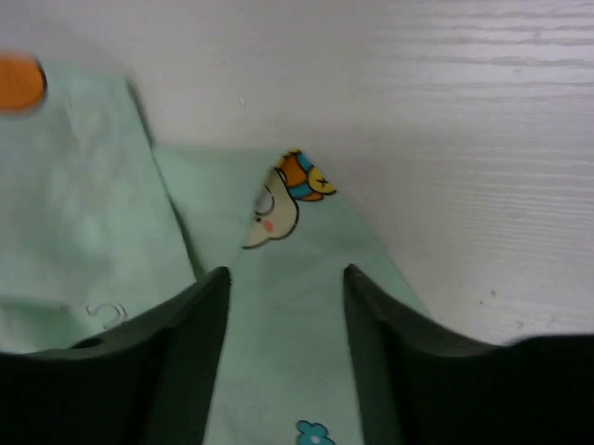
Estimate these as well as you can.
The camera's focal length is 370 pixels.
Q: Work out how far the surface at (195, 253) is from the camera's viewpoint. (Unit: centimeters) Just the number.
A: 20.1
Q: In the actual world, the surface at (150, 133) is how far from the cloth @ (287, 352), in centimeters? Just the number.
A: 13.8
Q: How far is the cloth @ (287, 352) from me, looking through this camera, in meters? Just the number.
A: 0.199
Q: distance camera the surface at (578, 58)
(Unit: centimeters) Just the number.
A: 12.7
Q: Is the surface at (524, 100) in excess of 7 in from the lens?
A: No
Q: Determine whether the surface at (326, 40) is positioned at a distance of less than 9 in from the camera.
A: Yes
